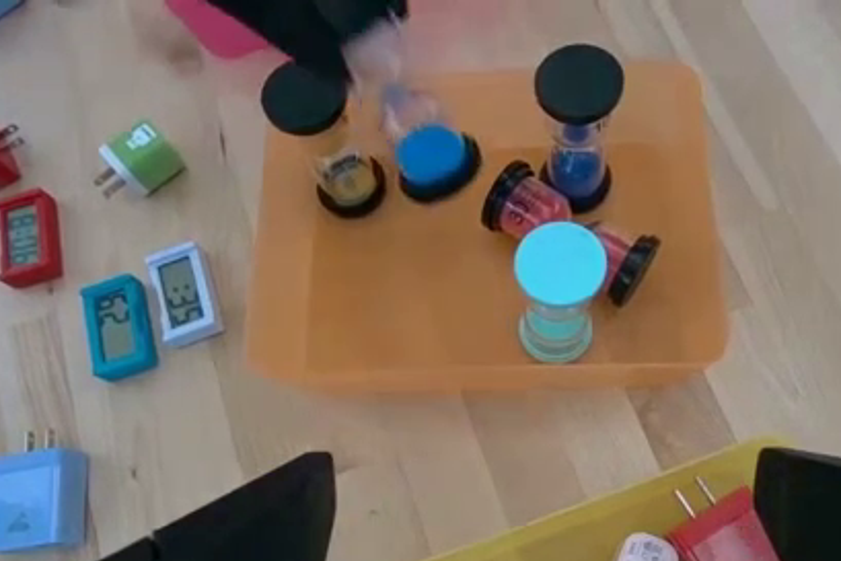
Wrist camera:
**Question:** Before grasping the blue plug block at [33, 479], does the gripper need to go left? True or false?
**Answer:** true

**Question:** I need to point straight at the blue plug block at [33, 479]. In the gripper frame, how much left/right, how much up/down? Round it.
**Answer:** You'd move 28 centimetres to the left and 14 centimetres down.

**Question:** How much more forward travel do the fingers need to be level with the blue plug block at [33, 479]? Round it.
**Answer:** Estimated 24 centimetres.

